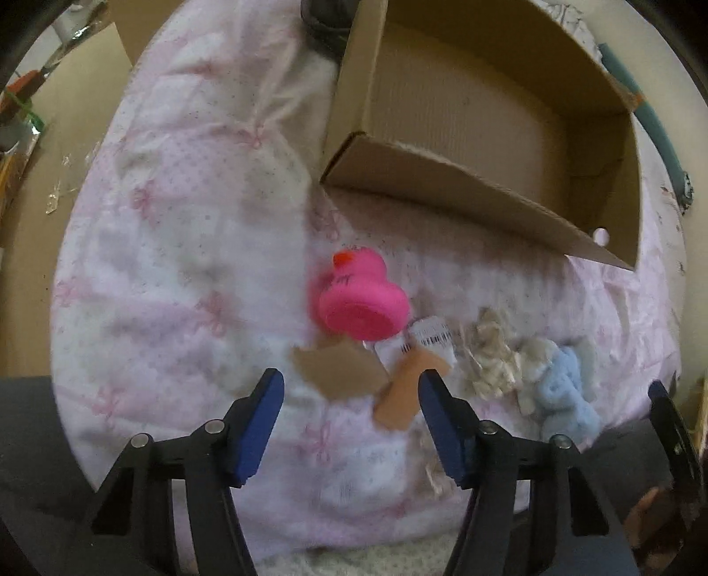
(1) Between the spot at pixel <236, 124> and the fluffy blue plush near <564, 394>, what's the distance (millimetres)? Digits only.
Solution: 316
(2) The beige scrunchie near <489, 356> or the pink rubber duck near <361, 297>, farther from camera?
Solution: beige scrunchie
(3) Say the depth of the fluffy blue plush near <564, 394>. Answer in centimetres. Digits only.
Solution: 15.5
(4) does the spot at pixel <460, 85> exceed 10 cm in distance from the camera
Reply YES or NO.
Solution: YES.
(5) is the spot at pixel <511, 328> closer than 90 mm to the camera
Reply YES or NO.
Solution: NO.
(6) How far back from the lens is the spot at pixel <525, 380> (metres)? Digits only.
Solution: 0.176
